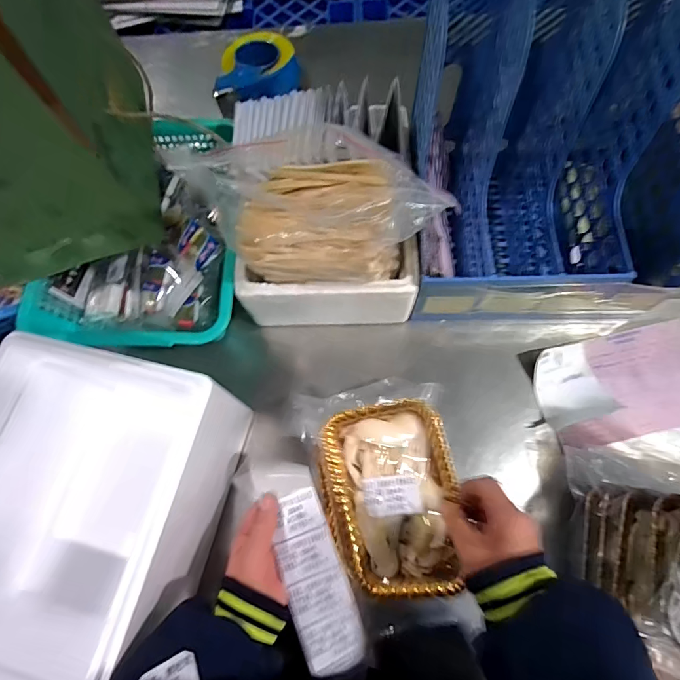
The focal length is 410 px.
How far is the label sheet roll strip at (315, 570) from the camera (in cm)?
42.4
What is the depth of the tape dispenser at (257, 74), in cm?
73.4
